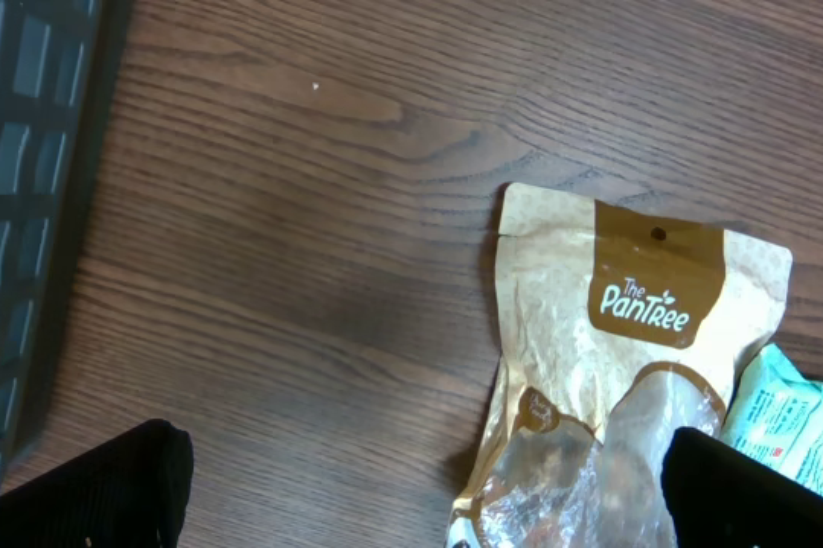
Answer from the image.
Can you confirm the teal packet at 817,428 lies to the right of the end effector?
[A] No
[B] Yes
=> [B] Yes
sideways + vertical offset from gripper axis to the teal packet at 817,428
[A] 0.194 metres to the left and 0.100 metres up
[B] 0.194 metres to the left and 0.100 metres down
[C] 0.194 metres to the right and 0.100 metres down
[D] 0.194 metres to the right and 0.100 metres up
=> [C] 0.194 metres to the right and 0.100 metres down
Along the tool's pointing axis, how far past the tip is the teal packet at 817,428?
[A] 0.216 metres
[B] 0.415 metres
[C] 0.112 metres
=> [C] 0.112 metres
